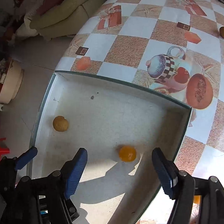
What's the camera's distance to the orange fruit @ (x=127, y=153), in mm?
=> 132 millimeters.
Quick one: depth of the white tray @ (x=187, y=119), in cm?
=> 10.3 centimeters.
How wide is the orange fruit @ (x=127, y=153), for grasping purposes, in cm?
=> 2.2 centimeters.
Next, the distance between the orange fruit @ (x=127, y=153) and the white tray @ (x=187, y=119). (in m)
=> 0.076 meters.
